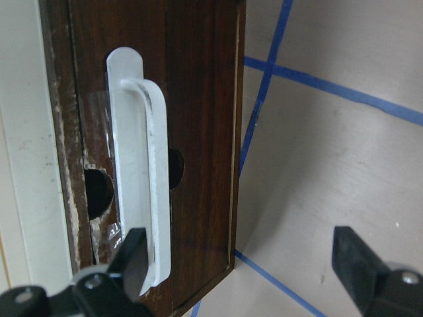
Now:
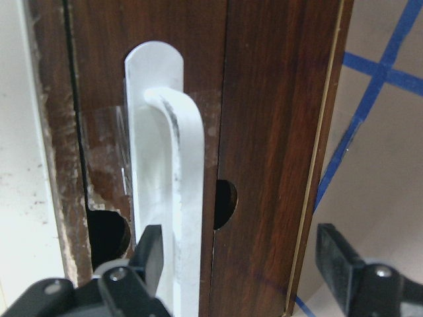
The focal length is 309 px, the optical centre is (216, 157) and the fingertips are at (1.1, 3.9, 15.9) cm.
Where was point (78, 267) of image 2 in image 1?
[79, 214]
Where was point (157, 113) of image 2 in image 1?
[129, 95]
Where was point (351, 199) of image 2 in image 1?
[263, 160]
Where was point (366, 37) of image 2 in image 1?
[256, 46]
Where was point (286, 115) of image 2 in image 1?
[211, 101]
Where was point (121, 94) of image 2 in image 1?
[104, 83]
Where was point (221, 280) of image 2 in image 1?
[179, 232]
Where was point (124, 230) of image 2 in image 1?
[107, 188]
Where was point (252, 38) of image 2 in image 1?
[183, 46]
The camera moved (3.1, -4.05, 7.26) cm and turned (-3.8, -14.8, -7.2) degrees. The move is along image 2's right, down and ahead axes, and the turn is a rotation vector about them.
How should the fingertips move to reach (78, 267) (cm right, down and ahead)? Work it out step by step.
In image 1: (79, 214)
Lens distortion: small
Without the rotation = (79, 214) rotated by (3.8, 14.8, 7.2) degrees = (163, 178)
Shift in y = 178 - 267 = -89 px
Pixels from centre = 178 - 157 = 21 px
Depth = (focal length * move down - pixels from centre * move ahead) / shift = (309 * (-4.05) - 21 * 7.26) / (-89) = (-1251.45 - 152.46) / (-89) = -1403.91 / (-89) = 15.8 cm
Right of the camera = (x - centre x) * depth / focal length = (78 - 216) * 15.8 / 309 = -7.1 cm
Down from the camera = (y - centre y) * depth / focal length = (267 - 157) * 15.8 / 309 = 5.6 cm
Offset = (right, down, depth) - fingertips = (-7.1, 5.6, 15.8) - (1.1, 3.9, 15.9) = (-8.2, 1.7, -0.1) cm
Between the fingers? no
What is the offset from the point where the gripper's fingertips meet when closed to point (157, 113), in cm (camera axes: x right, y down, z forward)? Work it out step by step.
In image 1: (129, 95)
Lens distortion: small
Without the rotation = (129, 95) rotated by (3.8, 14.8, 7.2) degrees = (220, 71)
Shift in x = 220 - 157 = 63 px
Pixels from centre = 220 - 216 = 4 px
Depth = (focal length * move right - pixels from centre * move ahead) / shift = (309 * 3.1 - 4 * 7.26) / 63 = (957.9 - 29.04) / 63 = 928.86 / 63 = 14.7 cm
Right of the camera = (x - centre x) * depth / focal length = (157 - 216) * 14.7 / 309 = -2.8 cm
Down from the camera = (y - centre y) * depth / focal length = (113 - 157) * 14.7 / 309 = -2.1 cm
Offset = (right, down, depth) - fingertips = (-2.8, -2.1, 14.7) - (1.1, 3.9, 15.9) = (-3.9, -6.0, -1.2) cm
Between the fingers? no
